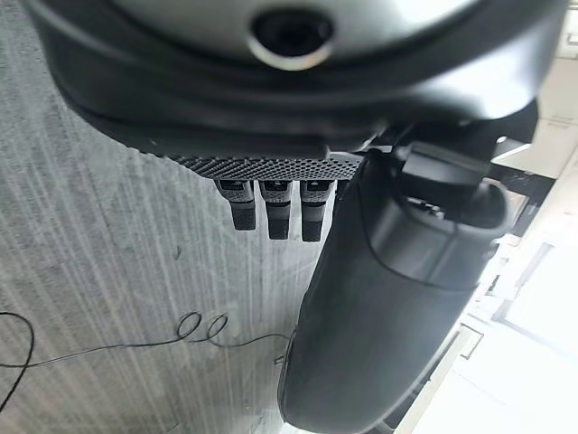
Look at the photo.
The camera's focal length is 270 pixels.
Is the point at (x=399, y=268) located more distant from the camera compared to the point at (x=145, y=308)? Yes or no?

no

Is the point at (x=29, y=58) located more distant from the camera compared to the point at (x=316, y=36)? Yes or no?

yes

Is the point at (x=280, y=184) located more distant from the camera compared to the point at (x=255, y=253)? Yes or no?

no

Range to the point at (x=181, y=407), in inches?

The camera sees the point at (x=181, y=407) at a depth of 43.2 in.

Distance between the point at (x=280, y=184) and the point at (x=145, y=308) please
I need it in inches.

The real-world distance between the point at (x=280, y=184) and the point at (x=145, y=308) is approximately 32.8 in.

